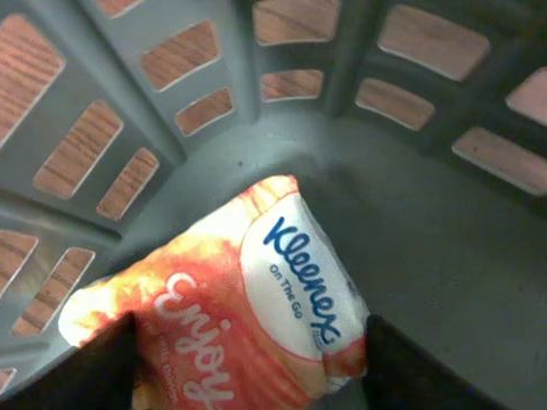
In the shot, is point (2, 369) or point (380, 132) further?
point (380, 132)

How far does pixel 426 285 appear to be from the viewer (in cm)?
11.1

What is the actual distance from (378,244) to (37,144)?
0.092 meters

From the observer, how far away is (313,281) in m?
0.090

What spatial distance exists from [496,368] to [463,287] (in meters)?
0.023

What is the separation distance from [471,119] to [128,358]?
104 mm

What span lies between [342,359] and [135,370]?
1.95 inches

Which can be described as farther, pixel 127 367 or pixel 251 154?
pixel 251 154

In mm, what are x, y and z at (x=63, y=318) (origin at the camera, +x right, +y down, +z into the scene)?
(-54, 29, 90)

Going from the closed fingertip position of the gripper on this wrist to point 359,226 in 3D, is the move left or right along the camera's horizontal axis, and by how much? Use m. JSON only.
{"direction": "right", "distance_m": 0.034}

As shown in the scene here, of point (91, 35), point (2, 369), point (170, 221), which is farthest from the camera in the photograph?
point (170, 221)

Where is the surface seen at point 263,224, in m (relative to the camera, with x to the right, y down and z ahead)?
(-0.003, 0.005, 0.094)

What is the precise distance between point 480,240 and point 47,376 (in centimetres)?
11.4

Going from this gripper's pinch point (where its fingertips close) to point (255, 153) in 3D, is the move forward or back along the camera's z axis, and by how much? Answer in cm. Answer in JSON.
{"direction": "forward", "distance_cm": 2.4}

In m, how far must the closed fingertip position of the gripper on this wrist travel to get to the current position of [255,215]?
0.031

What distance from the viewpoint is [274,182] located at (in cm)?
9.7

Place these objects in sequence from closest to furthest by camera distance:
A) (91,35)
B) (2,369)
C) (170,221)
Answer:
(91,35) → (2,369) → (170,221)

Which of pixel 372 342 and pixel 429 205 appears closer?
pixel 372 342

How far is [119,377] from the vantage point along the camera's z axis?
0.278ft

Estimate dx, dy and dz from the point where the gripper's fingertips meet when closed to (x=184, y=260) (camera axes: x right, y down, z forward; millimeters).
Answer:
(-14, -20, -2)

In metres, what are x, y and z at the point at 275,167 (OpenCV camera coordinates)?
(0.000, -0.012, 0.118)

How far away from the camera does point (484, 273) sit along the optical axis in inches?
4.39

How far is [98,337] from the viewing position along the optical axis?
77mm

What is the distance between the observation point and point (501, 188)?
0.112 m

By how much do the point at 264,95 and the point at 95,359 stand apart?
81 millimetres

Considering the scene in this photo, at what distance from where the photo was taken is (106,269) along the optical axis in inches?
4.12

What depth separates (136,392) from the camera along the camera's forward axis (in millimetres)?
88
